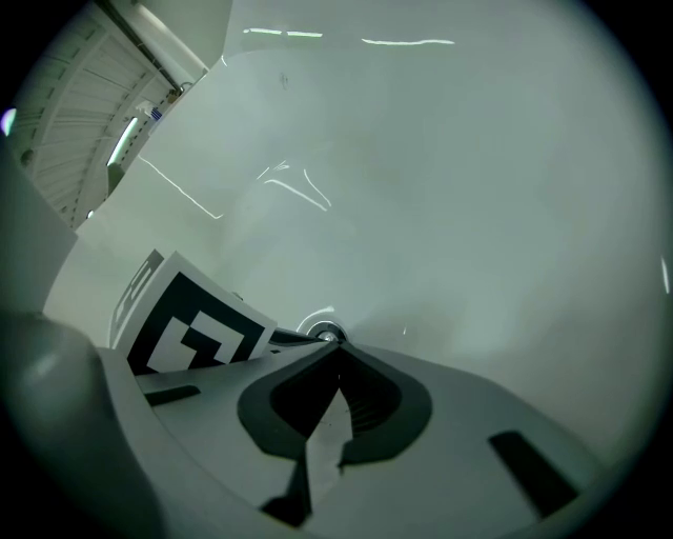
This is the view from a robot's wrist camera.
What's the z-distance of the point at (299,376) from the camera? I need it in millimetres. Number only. 64
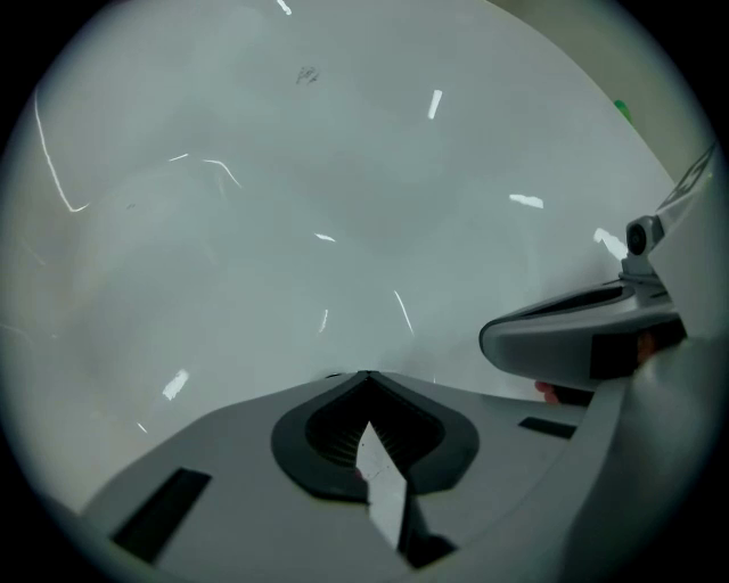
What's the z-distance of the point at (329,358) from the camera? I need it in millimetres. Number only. 189
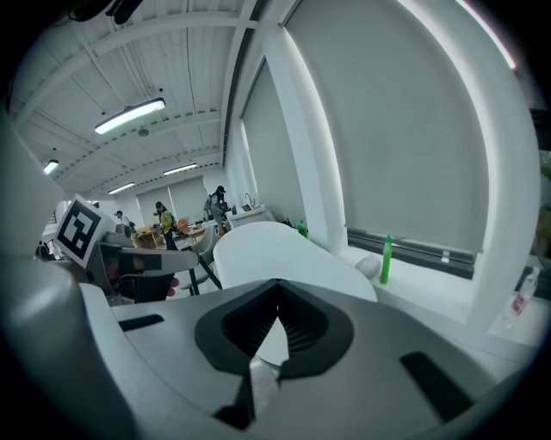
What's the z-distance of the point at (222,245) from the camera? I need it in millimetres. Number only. 1056
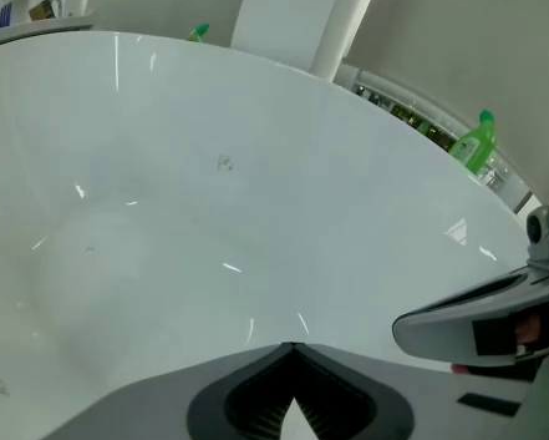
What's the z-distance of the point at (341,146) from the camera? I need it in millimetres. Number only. 283
